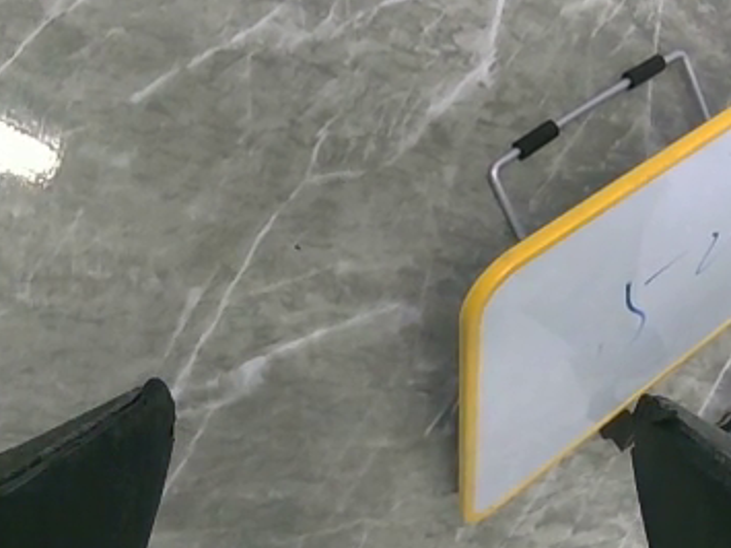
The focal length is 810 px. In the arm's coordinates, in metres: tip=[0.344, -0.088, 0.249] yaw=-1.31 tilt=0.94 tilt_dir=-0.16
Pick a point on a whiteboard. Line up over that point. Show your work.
Whiteboard: at (602, 301)
Spot straight below the gripper: (161, 324)
Gap right in the image: about 0.149 m
Gap up in the image: about 0.013 m
Image right, in the arm's axes = (cos(yaw), sin(yaw)) = (cos(-1.31), sin(-1.31)) = (0.258, -0.966)
Image up, in the arm's axes = (-sin(yaw), cos(yaw)) = (0.966, 0.258)
Move = gap right * image right + gap up * image up = 0.149 * (0.258, -0.966) + 0.013 * (0.966, 0.258) = (0.051, -0.141) m
Target = tip + move = (0.344, -0.088) + (0.051, -0.141) = (0.395, -0.229) m
Length of the move = sqrt(0.051^2 + (-0.141)^2) = 0.150 m
Lined up to begin with (within 0.02 m)? 0.150 >= 0.02, so no
